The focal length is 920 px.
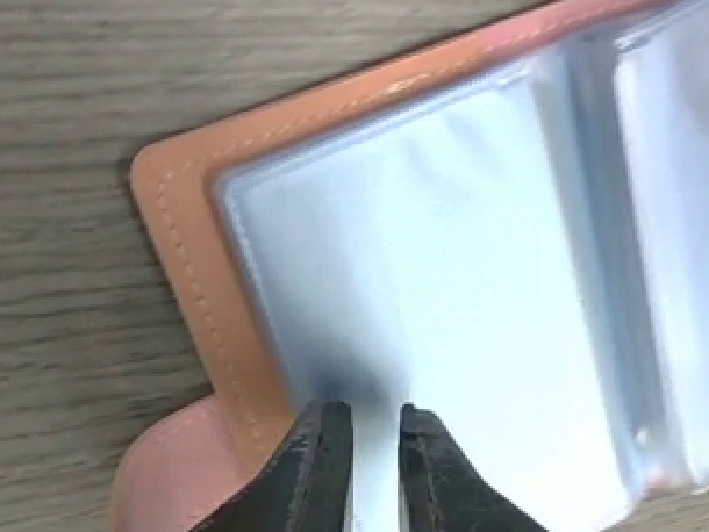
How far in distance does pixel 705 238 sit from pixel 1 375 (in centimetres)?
12.2

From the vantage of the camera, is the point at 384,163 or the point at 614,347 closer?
the point at 384,163

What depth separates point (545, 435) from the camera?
0.554ft

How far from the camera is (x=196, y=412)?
5.86 inches

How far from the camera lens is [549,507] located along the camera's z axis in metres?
0.174

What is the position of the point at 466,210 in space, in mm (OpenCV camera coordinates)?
(19, -9, 151)

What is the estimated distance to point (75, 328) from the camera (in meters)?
0.139

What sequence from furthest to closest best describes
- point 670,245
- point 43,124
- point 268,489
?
1. point 670,245
2. point 43,124
3. point 268,489

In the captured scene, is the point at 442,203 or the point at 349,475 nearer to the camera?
the point at 349,475

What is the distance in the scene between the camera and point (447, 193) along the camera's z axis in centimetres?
14.9

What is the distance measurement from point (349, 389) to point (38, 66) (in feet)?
0.225

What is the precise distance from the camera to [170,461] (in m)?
0.148

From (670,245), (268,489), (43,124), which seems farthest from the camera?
(670,245)

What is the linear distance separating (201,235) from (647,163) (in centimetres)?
7.6

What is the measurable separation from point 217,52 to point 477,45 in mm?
42

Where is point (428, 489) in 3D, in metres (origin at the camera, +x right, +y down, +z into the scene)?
(0.009, 0.026, 0.103)

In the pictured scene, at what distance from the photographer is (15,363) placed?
0.138 meters

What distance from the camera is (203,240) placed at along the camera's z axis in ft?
0.460

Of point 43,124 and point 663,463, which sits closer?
point 43,124

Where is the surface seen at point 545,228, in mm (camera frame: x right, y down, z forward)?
(33, -6, 157)

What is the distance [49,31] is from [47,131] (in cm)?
1.4

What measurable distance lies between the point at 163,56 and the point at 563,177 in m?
0.069

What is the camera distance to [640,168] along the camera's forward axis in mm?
156
